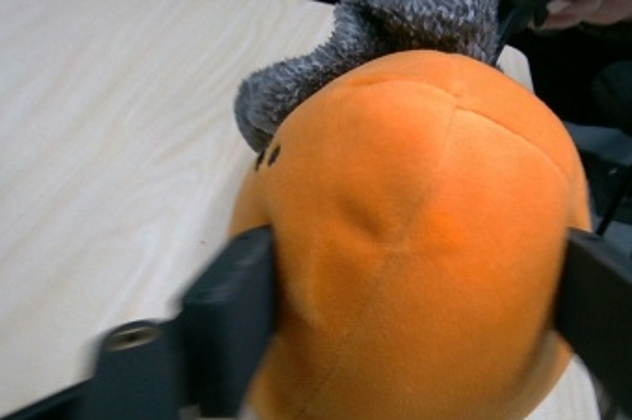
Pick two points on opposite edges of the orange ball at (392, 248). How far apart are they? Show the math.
Actual size ~ 6.1 cm
Edge pixels: (276, 248), (564, 248)
Size in the image = 564 - 276 = 288 px
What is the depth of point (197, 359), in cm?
6.3
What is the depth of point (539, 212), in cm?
8.3
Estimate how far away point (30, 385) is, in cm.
15.8
